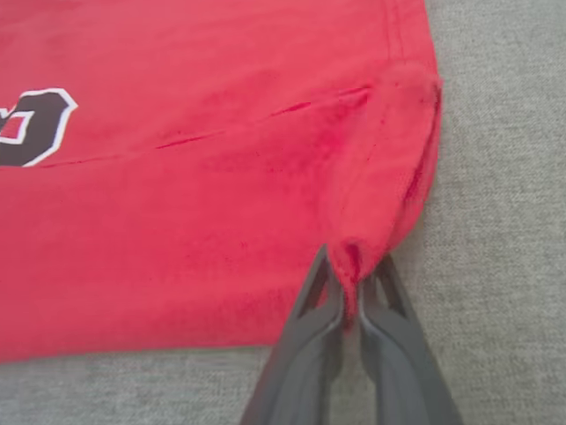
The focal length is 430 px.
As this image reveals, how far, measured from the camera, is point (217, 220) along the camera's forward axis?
142 millimetres

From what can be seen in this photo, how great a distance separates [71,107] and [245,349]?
144mm

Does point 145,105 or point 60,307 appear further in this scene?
point 145,105

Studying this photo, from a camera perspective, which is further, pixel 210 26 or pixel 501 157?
pixel 210 26

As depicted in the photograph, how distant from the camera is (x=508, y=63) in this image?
0.498 ft

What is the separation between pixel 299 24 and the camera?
7.94 inches

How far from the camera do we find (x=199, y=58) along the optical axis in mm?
206

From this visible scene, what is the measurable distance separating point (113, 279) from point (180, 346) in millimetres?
31

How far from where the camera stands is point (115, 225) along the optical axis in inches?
5.96

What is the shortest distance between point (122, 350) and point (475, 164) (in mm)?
119

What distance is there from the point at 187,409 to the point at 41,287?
6.5 centimetres

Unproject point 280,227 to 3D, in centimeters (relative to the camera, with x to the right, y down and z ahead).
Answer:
(0.0, 0.5, 13.1)

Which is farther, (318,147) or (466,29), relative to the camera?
(466,29)

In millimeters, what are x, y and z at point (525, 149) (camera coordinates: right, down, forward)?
(75, -20, 125)

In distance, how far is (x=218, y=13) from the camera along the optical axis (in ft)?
0.756

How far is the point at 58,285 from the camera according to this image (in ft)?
0.479

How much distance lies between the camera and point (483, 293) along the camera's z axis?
0.103 metres
